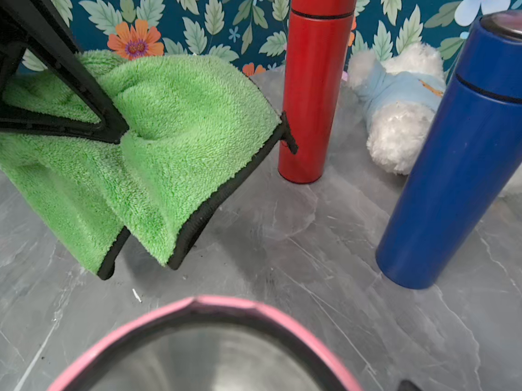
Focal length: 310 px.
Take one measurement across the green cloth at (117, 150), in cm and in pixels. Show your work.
Real size ≈ 17.4 cm
Edges: (43, 219), (218, 58)
Apparent size = √((218 - 43)² + (219 - 58)²) = 238 px
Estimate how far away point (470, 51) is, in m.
0.187
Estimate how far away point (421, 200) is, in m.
0.246
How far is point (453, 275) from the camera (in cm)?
32.8
